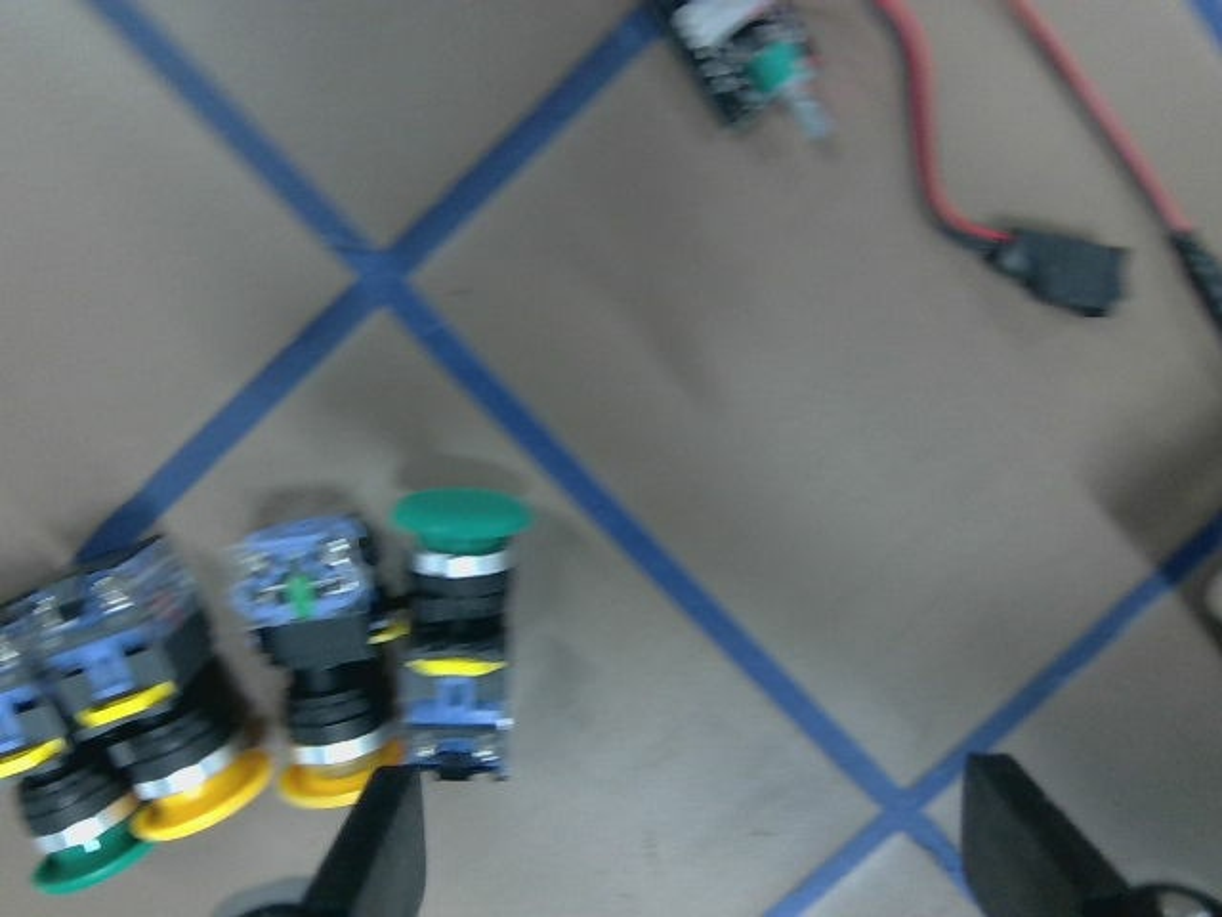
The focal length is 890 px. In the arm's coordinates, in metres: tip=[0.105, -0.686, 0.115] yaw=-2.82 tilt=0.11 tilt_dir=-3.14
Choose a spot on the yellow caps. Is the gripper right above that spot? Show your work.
Yellow caps: pixel (193, 812)
Where the gripper would land: (619, 591)
Error right in the picture ≈ -0.122 m
Error up in the picture ≈ -0.046 m
Picture right, in the arm's axes = (cos(yaw), sin(yaw)) = (cos(-2.82), sin(-2.82)) = (-0.949, -0.316)
Picture up, in the arm's axes = (-sin(yaw), cos(yaw)) = (0.316, -0.949)
Move = error right × picture right + error up × picture up = -0.122 × (-0.949, -0.316) + (-0.046) × (0.316, -0.949) = (0.101, 0.082) m
Goal = tip + move = (0.105, -0.686) + (0.101, 0.082) = (0.206, -0.604) m
Distance to move = √(0.101² + 0.082²) = 0.130 m
Lined up (within 0.02 m)? 0.130 ≥ 0.02, so no
